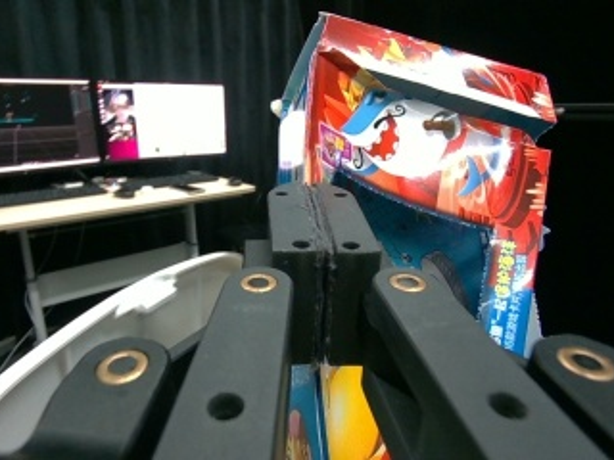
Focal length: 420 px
(1) Find the depth of point (350, 330). Round it. Write numbers in words.
Solution: Nine centimetres.
(2) Looking at this photo, what's the depth of point (265, 33)? Round it. Write numbers in words.
Solution: Two hundred thirty-one centimetres.
(3) If you measured from the camera, would point (603, 96) or point (37, 165) be closer?
Solution: Point (603, 96).
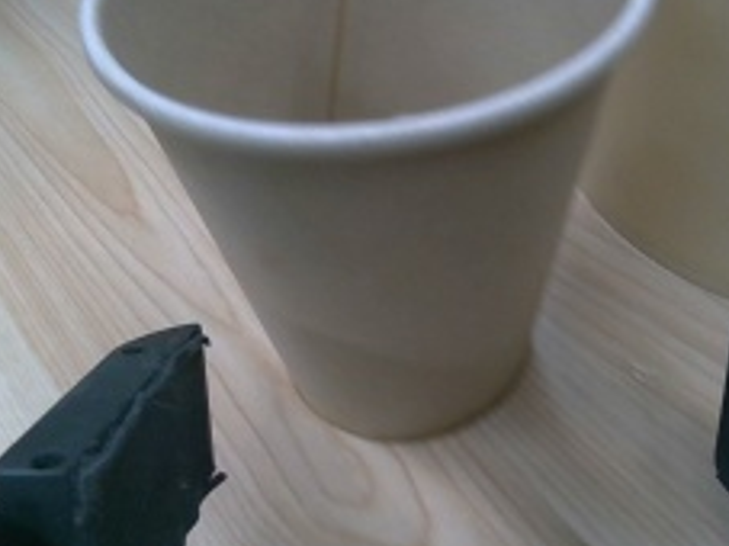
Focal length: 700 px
(4) Find the depth of point (107, 518). Round it. Write numbers in words.
Solution: Seven centimetres.
(5) Looking at this photo, what's the depth of point (293, 403)? Round it. Write numbers in words.
Solution: Fifteen centimetres.
(6) If you measured from the camera, would point (181, 216) or point (560, 223) be closer?
Solution: Point (560, 223).
